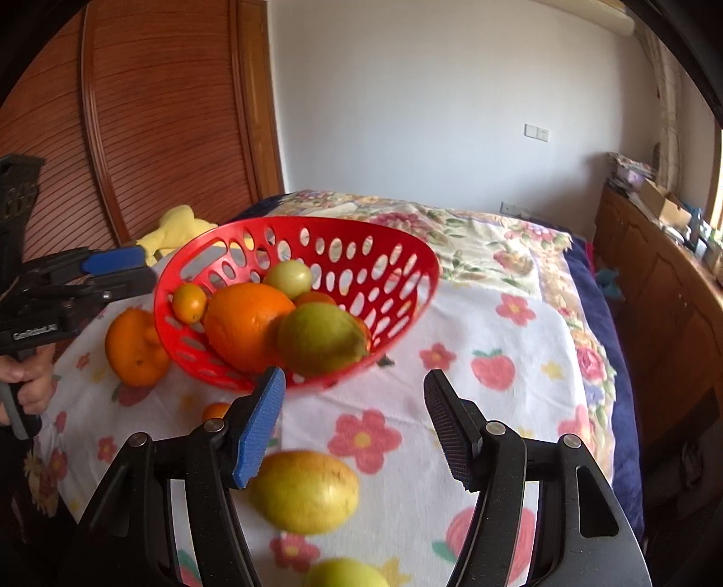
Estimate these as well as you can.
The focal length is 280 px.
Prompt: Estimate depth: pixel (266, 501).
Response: About 12.0 cm

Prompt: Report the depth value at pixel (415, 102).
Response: About 148.6 cm

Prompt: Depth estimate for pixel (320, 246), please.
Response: About 32.5 cm

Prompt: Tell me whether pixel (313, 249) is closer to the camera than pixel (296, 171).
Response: Yes

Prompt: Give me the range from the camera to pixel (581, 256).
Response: About 87.7 cm

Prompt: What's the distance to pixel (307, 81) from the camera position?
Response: About 160.5 cm

